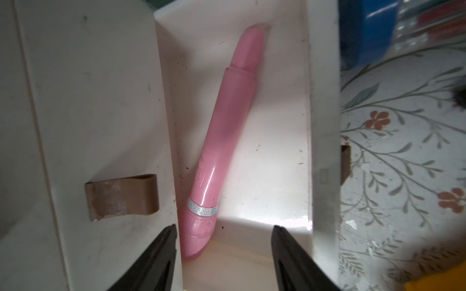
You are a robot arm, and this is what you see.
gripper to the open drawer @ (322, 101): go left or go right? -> right
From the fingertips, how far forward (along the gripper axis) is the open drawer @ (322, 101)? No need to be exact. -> 1 inch
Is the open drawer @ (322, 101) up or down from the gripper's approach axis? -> up
